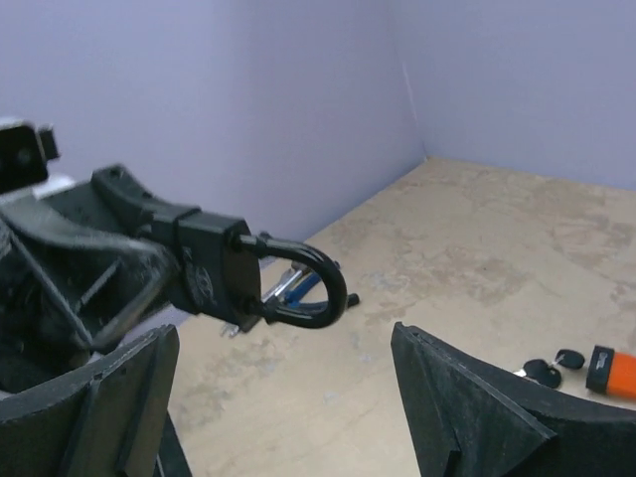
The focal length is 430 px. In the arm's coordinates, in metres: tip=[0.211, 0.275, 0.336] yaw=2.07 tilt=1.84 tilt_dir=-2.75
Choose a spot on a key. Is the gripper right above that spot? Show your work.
Key: at (568, 358)
Spot straight below the gripper: below the image
Offset right in the image ≈ 0.190 m
Offset up in the image ≈ 0.212 m
Image right, in the arm's axes = (cos(yaw), sin(yaw)) = (cos(2.07), sin(2.07)) = (-0.479, 0.878)
Image up, in the arm's axes = (-sin(yaw), cos(yaw)) = (-0.878, -0.479)
Move = offset right * image right + offset up * image up = 0.190 * (-0.479, 0.878) + 0.212 * (-0.878, -0.479) = (-0.277, 0.065) m
Goal = tip + move = (0.211, 0.275) + (-0.277, 0.065) = (-0.066, 0.340) m
Distance to move = sqrt((-0.277)^2 + 0.065^2) = 0.285 m
Lined up (within 0.02 m)? 0.285 >= 0.02, so no
